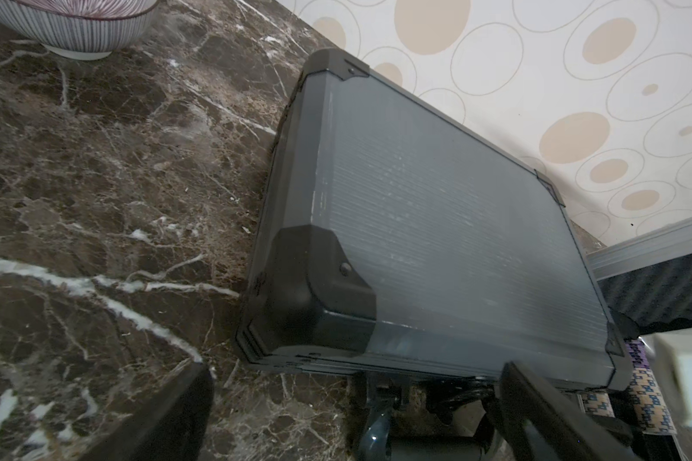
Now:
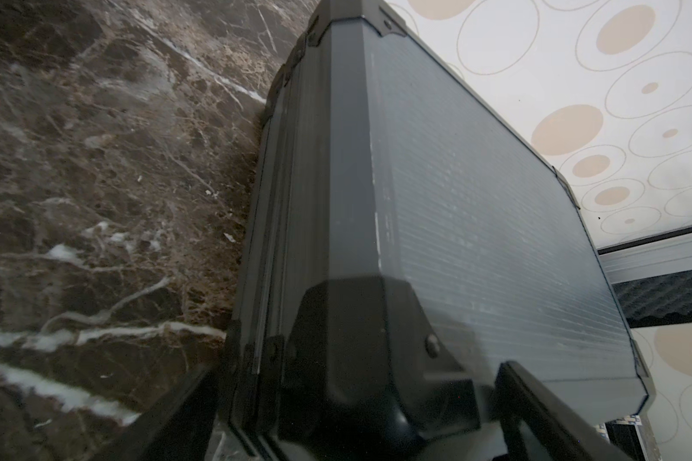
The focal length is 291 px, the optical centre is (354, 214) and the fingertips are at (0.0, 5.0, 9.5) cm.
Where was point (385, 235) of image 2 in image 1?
[319, 203]
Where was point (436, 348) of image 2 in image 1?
[348, 271]
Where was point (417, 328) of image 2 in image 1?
[334, 257]
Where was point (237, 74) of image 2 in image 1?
[256, 115]
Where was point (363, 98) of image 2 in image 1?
[321, 121]
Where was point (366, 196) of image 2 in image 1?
[310, 182]
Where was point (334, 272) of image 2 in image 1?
[285, 224]
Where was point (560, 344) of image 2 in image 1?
[491, 301]
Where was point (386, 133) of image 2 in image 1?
[333, 144]
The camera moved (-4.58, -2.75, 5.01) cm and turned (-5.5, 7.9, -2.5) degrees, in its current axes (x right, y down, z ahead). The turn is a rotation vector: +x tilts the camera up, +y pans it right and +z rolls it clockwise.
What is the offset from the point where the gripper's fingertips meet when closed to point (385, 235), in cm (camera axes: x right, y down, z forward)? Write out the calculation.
Same point in image 1: (319, 203)
Lens distortion: small
Corrected for the turn = (319, 203) rotated by (5.5, -7.9, 2.5) degrees = (278, 172)
Shift in x = 278 - 385 = -107 px
Pixels from centre = 278 - 354 = -76 px
Depth = (focal length * move right - pixels from centre * move ahead) / shift = (291 * (-4.58) - (-76) * 5.01) / (-107) = (-1332.78 - (-380.76)) / (-107) = -952.02 / (-107) = 8.9 cm
Right of the camera = (x - centre x) * depth / focal length = (385 - 354) * 8.9 / 291 = 0.9 cm
Down from the camera = (y - centre y) * depth / focal length = (235 - 214) * 8.9 / 291 = 0.6 cm
From the fingertips = (right, down, depth) - fingertips = (0.9, 0.6, 8.9) - (0.0, 5.0, 9.5) = (0.9, -4.4, -0.6) cm
Between the fingers? no
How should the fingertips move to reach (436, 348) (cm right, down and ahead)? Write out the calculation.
Same point in image 1: (348, 271)
Lens distortion: small
Corrected for the turn = (348, 271) rotated by (5.5, -7.9, 2.5) degrees = (306, 242)
Shift in x = 306 - 436 = -130 px
Pixels from centre = 306 - 354 = -48 px
Depth = (focal length * move right - pixels from centre * move ahead) / shift = (291 * (-4.58) - (-48) * 5.01) / (-130) = (-1332.78 - (-240.48)) / (-130) = -1092.3 / (-130) = 8.4 cm
Right of the camera: about 2.4 cm
Down from the camera: about 3.6 cm
From the fingertips = (right, down, depth) - fingertips = (2.4, 3.6, 8.4) - (0.0, 5.0, 9.5) = (2.4, -1.4, -1.1) cm
Between the fingers? maybe
